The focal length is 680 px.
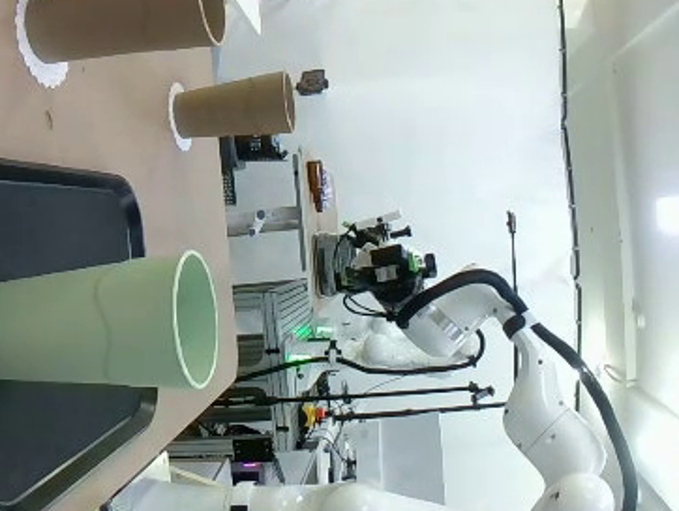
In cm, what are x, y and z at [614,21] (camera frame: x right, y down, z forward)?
(167.8, -142.5, 375.7)

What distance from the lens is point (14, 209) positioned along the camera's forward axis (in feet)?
1.57

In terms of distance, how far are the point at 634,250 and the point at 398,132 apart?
1.57 metres

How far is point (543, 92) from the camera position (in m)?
3.47

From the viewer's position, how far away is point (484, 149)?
3.48 m

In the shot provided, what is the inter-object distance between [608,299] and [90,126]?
3797 millimetres

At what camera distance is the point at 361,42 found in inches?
135.77

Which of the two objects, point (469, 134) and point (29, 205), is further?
point (469, 134)

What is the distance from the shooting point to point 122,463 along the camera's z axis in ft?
2.13

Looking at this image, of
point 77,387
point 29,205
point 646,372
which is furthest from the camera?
point 646,372

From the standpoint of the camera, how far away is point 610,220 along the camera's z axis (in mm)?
3880

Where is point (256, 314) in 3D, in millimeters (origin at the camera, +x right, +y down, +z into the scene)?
(-344, 243, 2792)

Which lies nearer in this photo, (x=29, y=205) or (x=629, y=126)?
(x=29, y=205)

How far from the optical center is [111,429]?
628 mm

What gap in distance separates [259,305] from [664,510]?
8.217 ft

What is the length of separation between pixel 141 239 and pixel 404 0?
307.2 cm

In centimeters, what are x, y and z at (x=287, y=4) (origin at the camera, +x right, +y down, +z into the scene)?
(-25.4, -132.7, 343.4)

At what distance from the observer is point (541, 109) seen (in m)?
3.48

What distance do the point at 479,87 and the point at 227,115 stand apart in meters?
2.82

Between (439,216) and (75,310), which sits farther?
(439,216)

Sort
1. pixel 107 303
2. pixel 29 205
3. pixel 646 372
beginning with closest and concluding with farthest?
pixel 107 303 < pixel 29 205 < pixel 646 372

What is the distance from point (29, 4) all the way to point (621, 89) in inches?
152.76

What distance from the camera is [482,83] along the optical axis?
345.8 cm
